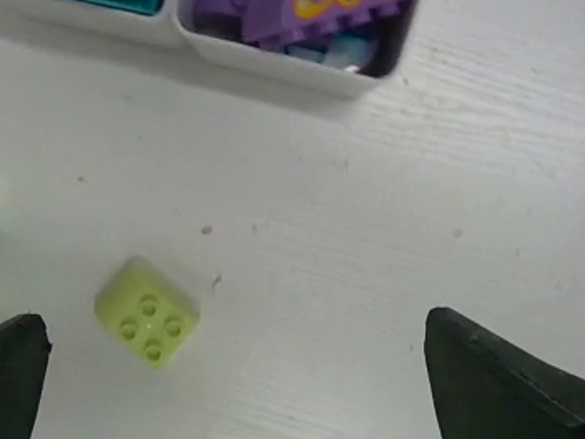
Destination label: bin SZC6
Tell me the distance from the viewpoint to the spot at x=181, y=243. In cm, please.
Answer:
approx. 34.0 centimetres
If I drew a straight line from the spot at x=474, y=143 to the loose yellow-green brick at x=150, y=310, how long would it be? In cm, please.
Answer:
approx. 18.4 centimetres
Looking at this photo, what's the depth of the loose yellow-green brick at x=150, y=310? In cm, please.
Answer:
approx. 32.4 centimetres
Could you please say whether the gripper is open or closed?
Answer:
The gripper is open.
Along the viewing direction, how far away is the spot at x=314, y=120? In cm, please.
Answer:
approx. 33.7 centimetres
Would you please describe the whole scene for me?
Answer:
A white, slightly marked surface is seen from above, with a yellow-green toy brick with four studs lying on it at the lower left. At the top are white-rimmed containers, one of which holds purple and bluish pieces. Dark gripper fingers reach in from the lower left and lower right edges.
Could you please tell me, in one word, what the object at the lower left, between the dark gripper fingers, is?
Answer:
Brick
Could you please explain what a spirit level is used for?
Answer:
A spirit level is used to check whether a surface is perfectly horizontal or vertical.
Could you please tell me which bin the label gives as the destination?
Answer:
Bin SZC6
